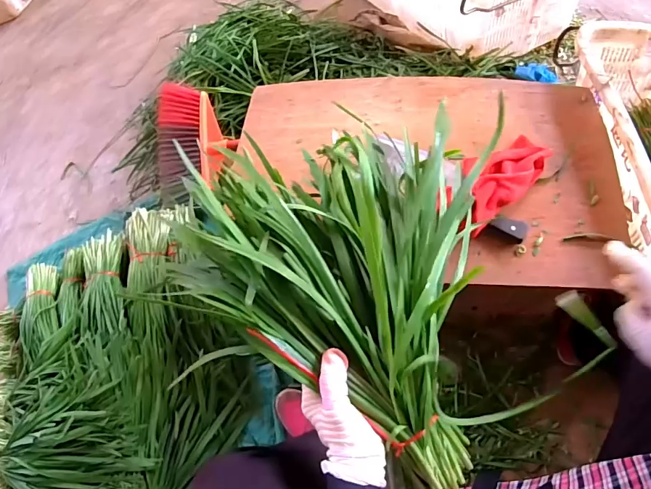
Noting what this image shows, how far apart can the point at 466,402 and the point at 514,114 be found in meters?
0.52

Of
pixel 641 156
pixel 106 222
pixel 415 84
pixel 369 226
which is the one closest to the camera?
pixel 369 226

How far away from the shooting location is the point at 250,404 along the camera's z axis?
2.785 ft

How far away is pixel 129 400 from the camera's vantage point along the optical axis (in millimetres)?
770

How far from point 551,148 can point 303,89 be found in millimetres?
419

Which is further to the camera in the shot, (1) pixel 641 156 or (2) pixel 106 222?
(2) pixel 106 222

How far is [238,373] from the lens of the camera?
86.5 centimetres

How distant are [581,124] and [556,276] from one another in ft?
0.85

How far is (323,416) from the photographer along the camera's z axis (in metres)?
0.39

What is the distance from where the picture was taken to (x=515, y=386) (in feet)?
2.45

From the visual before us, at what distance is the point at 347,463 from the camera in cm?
36.9

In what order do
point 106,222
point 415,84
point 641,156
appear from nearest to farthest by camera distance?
point 641,156 → point 415,84 → point 106,222

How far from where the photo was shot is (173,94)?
982mm

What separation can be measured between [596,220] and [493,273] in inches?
7.10

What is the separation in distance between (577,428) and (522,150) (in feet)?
1.70

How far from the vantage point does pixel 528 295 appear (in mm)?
791

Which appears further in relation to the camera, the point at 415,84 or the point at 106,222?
the point at 106,222

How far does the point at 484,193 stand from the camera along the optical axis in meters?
0.56

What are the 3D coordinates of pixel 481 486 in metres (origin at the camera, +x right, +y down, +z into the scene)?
(0.185, 0.293, 0.460)

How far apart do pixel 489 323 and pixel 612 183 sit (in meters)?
0.36

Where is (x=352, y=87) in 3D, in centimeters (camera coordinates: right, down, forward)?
(4.0, -26.9, 72.9)

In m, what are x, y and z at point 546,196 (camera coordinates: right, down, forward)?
(0.311, -0.075, 0.577)
